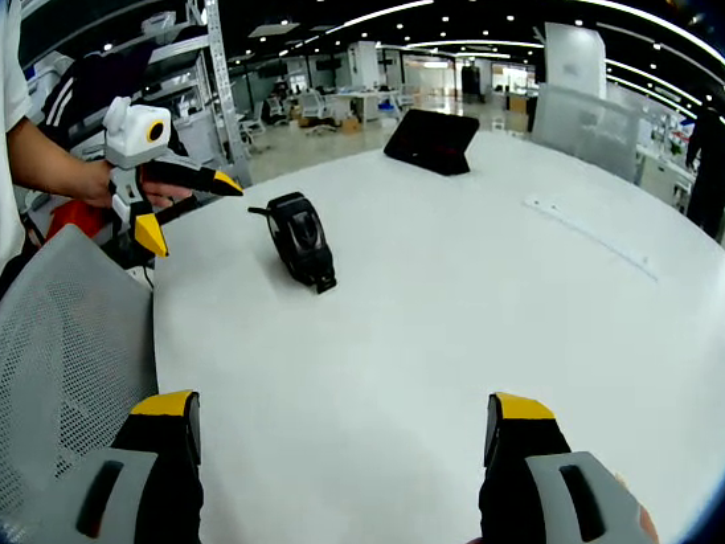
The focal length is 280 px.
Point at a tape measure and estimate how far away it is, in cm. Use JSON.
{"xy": [299, 238], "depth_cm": 27.8}
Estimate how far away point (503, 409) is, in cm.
8.3
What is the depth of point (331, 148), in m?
3.187
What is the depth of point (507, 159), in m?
0.585
